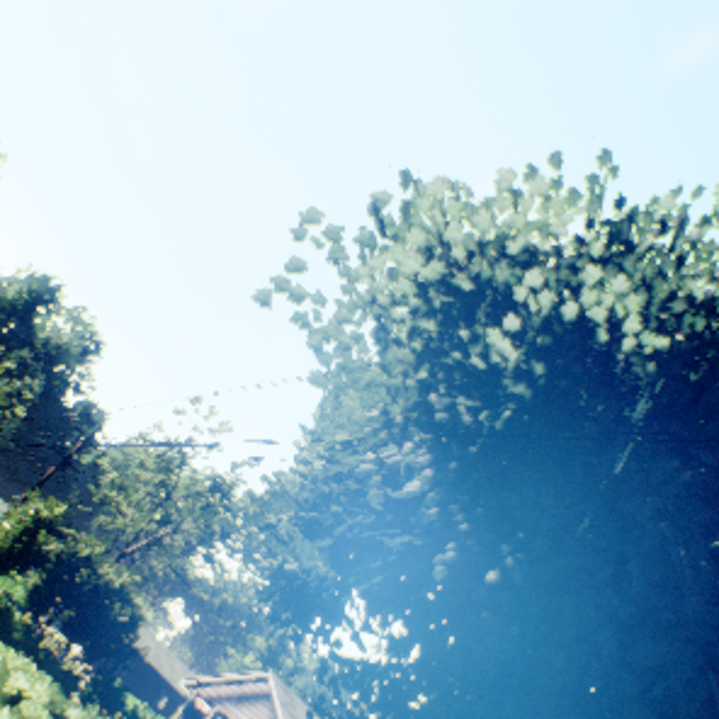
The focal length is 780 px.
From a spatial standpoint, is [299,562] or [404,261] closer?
[404,261]

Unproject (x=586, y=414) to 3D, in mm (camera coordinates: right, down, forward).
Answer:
(2960, 783, 10284)

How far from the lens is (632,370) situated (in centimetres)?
1091

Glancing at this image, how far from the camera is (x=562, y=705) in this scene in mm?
11715

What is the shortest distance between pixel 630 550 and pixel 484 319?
4215mm

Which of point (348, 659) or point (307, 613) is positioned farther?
point (348, 659)

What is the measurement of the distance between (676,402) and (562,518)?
287 centimetres

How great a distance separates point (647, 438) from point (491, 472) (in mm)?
2308

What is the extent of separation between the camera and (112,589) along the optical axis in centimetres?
4117

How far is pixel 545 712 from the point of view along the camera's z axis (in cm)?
1086

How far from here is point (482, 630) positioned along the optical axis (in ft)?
45.1

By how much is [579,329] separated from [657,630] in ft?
14.5

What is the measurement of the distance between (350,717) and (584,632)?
7180 mm

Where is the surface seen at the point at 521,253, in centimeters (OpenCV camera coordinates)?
(216, -134, 1082)

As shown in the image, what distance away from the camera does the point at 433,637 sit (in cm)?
1296

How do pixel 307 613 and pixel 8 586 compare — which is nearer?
pixel 307 613

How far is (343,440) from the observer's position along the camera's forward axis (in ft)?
58.4

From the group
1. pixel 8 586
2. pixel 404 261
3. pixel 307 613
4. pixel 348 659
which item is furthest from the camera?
pixel 8 586

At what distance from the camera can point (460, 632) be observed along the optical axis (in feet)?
42.5

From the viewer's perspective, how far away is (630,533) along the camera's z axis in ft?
30.8

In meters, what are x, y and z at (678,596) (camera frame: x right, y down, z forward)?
(4.34, 3.28, 10.44)

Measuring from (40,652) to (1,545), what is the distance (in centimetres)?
604

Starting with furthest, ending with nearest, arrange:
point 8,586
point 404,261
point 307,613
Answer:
point 8,586 > point 307,613 > point 404,261
